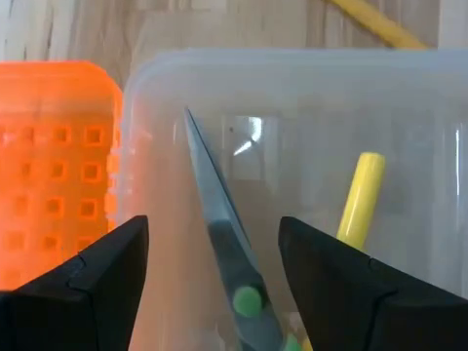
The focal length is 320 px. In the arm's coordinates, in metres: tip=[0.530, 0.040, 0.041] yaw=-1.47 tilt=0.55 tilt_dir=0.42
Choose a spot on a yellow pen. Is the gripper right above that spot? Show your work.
Yellow pen: pixel (360, 199)
Going straight down, the gripper lands at: (224, 233)
Error right in the image ~ 0.053 m
Error up in the image ~ 0.013 m
Image right, in the arm's axes = (cos(yaw), sin(yaw)) = (cos(-1.47), sin(-1.47)) = (0.101, -0.995)
Image up, in the arm's axes = (-sin(yaw), cos(yaw)) = (0.995, 0.101)
Move = error right * image right + error up * image up = 0.053 * (0.101, -0.995) + 0.013 * (0.995, 0.101) = (0.018, -0.051) m
Goal = tip + move = (0.530, 0.040) + (0.018, -0.051) = (0.548, -0.011) m
Distance to move = sqrt(0.018**2 + (-0.051)**2) = 0.054 m
Lined up (within 0.02 m)? 0.054 >= 0.02, so no
